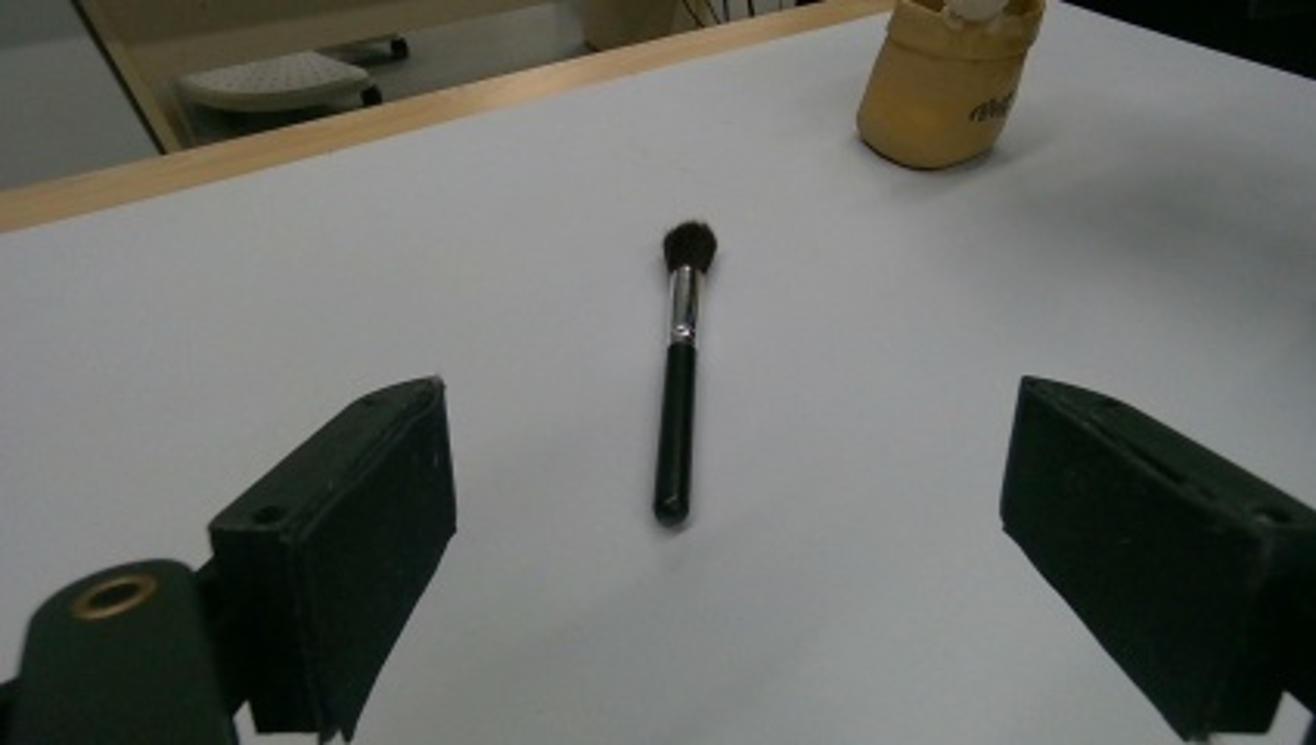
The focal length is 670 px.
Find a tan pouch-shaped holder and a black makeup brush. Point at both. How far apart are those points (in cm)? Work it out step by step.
Tan pouch-shaped holder: pixel (948, 69), depth ~ 33.3 cm
Black makeup brush: pixel (687, 243), depth ~ 29.4 cm
Offset across the image ~ 16.2 cm
Depth offset = 33.3 - 29.4 = 3.9 cm
Distance = sqrt(offset across the image**2 + depth offset**2) = sqrt(16.2**2 + 3.9**2) = 16.7 cm
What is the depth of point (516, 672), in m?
0.180
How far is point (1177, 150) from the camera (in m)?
0.390
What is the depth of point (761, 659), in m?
0.183
